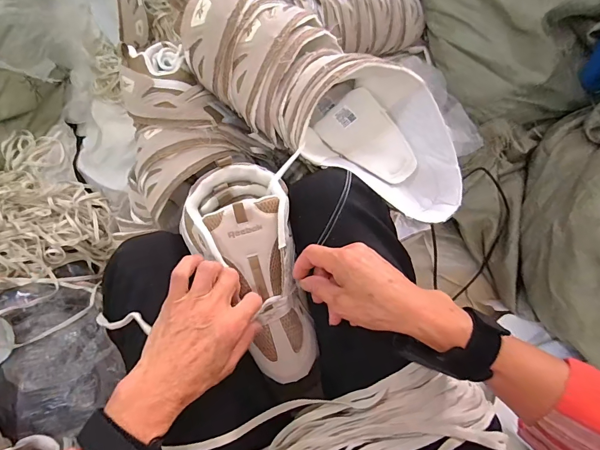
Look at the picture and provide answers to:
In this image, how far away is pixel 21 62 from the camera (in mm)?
766

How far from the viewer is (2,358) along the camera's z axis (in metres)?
0.567

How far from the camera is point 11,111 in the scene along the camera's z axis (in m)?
0.761

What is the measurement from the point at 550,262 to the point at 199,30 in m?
0.677

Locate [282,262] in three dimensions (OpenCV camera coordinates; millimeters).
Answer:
(-19, 40, 383)

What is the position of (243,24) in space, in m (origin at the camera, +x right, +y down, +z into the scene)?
(-0.070, -0.244, 0.437)

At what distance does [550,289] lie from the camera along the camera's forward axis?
26.42 inches

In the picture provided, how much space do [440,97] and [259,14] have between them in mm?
579

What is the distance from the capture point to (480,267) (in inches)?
31.79

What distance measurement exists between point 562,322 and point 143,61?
2.619 ft

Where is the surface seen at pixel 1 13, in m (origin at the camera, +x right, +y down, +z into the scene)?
(-0.638, -0.451, 0.734)

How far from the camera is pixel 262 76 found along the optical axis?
0.445m

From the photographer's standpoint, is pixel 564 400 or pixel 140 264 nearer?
pixel 564 400

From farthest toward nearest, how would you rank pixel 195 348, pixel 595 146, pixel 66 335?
pixel 595 146, pixel 66 335, pixel 195 348

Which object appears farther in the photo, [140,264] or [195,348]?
[140,264]

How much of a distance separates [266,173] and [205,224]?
0.304 feet

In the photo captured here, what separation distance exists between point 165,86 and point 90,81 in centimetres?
59.6

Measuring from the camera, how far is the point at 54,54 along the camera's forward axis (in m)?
0.814

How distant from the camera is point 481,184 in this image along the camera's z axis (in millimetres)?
807

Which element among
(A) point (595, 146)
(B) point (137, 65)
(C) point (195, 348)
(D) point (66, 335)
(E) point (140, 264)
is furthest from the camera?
(A) point (595, 146)

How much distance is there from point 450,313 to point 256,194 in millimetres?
234

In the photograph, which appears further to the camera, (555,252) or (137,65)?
(555,252)

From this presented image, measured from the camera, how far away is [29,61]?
775 millimetres
